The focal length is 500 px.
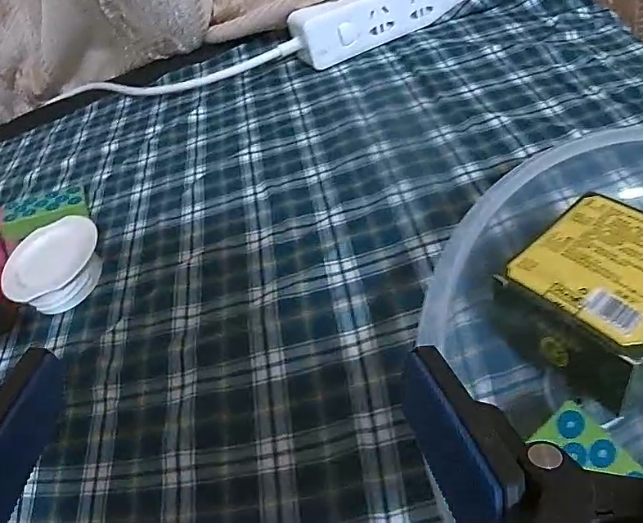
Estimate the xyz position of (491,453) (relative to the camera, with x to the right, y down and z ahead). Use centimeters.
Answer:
(3.0, 3.3, 8.0)

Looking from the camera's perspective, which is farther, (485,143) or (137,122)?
(137,122)

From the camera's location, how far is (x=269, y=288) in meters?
0.234

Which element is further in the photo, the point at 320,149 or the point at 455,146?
the point at 320,149

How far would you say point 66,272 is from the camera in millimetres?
242

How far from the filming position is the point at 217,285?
0.796ft

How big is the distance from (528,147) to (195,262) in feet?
0.625

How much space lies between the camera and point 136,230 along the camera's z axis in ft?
0.943

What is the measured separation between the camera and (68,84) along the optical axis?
453 mm

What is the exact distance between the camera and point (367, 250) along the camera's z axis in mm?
236

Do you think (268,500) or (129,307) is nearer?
(268,500)

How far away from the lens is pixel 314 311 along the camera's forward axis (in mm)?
219

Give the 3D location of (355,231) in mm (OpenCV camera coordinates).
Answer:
(17, -15, 247)

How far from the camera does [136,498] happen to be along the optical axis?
0.172m

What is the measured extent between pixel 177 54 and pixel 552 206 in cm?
36.8

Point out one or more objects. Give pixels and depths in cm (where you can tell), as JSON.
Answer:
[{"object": "green dotted block", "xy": [580, 439], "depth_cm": 14.0}, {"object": "white power strip", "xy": [388, 13], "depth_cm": 36.6}, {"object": "yellow-topped box", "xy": [613, 259], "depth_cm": 15.5}, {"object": "clear bowl", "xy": [469, 246]}]

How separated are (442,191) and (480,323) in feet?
0.267

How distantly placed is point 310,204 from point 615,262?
0.528 feet
